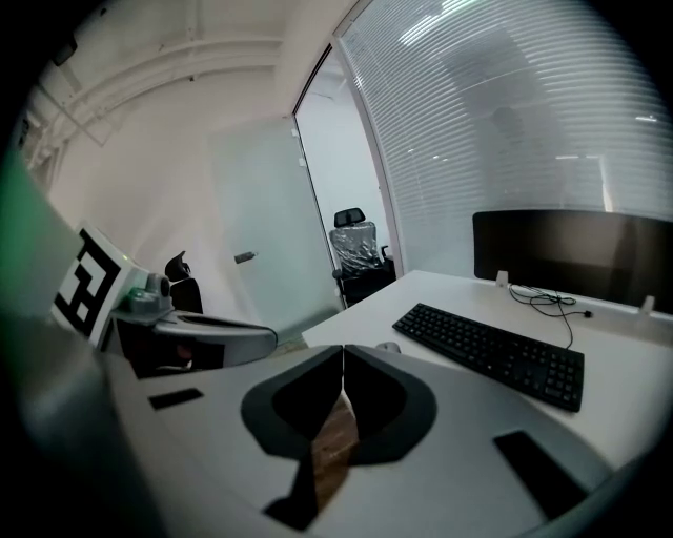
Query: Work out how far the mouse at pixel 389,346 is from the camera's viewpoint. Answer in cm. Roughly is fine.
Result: 34 cm
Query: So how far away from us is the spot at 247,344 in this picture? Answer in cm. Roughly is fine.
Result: 11 cm
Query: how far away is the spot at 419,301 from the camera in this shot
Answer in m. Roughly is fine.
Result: 0.50 m
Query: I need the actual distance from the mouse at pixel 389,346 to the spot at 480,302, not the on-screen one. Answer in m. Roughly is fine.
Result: 0.32 m
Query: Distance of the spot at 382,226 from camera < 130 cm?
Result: no
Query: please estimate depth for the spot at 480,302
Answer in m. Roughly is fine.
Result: 0.39 m
